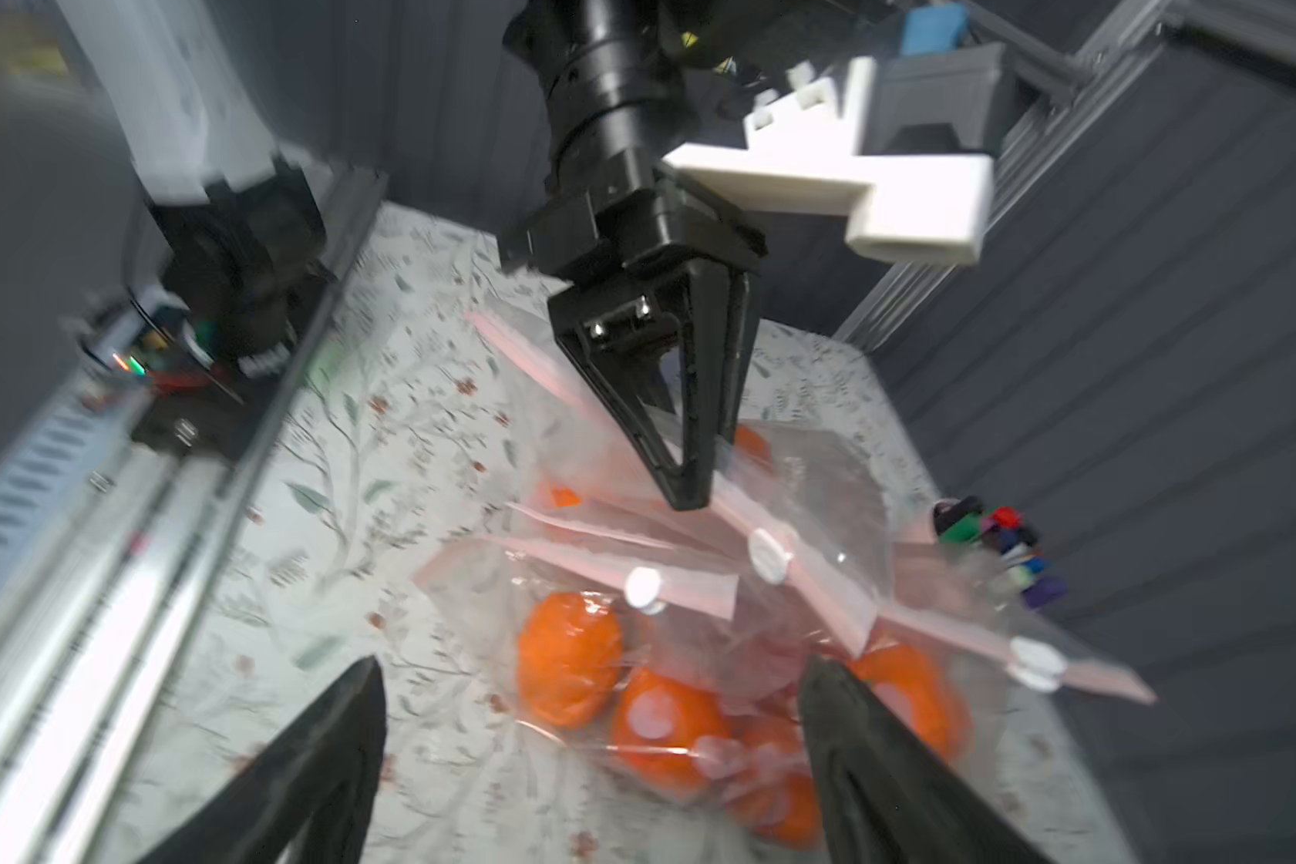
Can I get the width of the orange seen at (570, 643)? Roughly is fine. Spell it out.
six centimetres
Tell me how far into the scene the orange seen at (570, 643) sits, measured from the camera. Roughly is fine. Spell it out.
thirty-two centimetres
